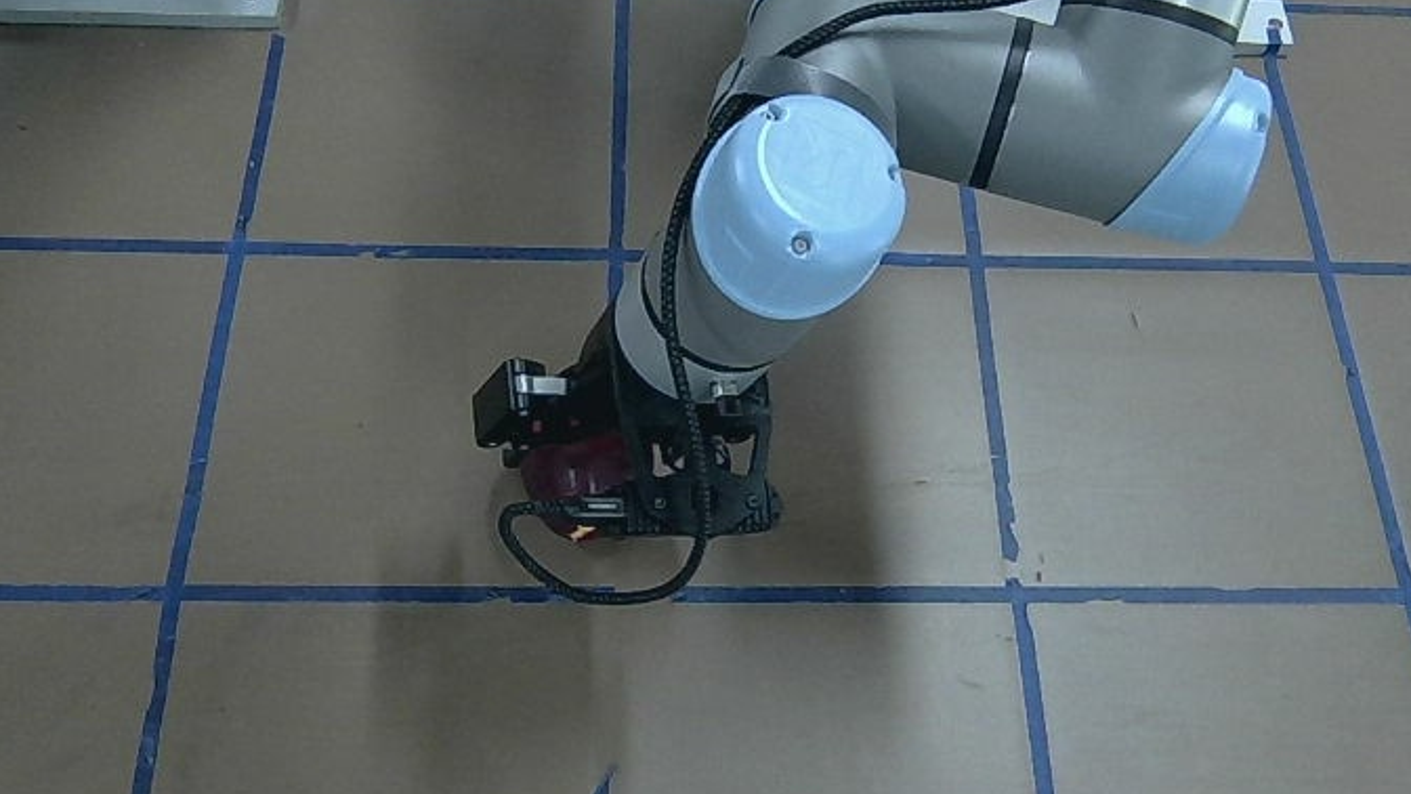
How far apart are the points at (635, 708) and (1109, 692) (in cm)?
27.1
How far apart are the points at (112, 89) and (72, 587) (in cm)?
37.5
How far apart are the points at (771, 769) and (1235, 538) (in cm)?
32.0
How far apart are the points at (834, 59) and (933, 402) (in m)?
0.38
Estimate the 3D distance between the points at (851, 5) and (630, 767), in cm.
42.9
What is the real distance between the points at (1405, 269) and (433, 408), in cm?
65.5
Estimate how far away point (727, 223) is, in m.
0.55
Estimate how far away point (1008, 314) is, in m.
0.96
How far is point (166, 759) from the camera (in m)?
0.80
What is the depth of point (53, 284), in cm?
94.2
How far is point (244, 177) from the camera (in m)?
0.99
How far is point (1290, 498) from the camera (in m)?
0.91
